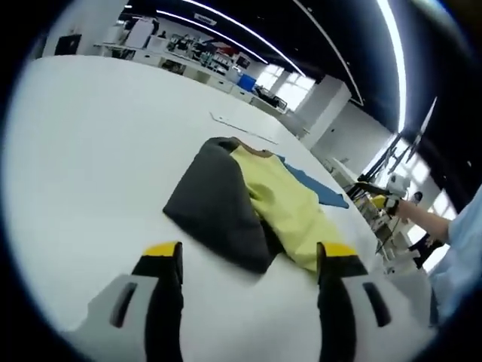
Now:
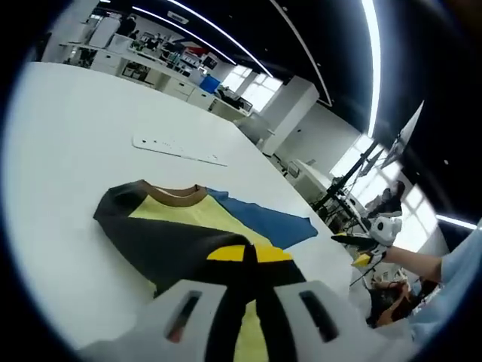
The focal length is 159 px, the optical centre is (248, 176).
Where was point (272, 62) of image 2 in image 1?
[303, 62]
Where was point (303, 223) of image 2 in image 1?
[337, 196]
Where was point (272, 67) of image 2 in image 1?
[303, 66]
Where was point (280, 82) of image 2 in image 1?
[313, 81]
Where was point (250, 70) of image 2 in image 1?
[282, 69]
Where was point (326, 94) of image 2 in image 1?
[357, 93]
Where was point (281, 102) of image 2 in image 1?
[315, 100]
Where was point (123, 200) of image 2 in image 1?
[223, 145]
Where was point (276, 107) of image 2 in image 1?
[309, 106]
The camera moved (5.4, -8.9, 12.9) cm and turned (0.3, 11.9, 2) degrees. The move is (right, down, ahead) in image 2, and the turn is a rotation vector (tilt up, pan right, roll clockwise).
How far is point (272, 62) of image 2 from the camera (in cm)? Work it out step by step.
Same point in image 1: (303, 62)
Lens distortion: too large to triangulate
Estimated depth ≈ 422.4 cm
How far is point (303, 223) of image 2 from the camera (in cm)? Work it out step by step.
Same point in image 1: (337, 196)
Lens distortion: too large to triangulate
Estimated depth ≈ 50.3 cm
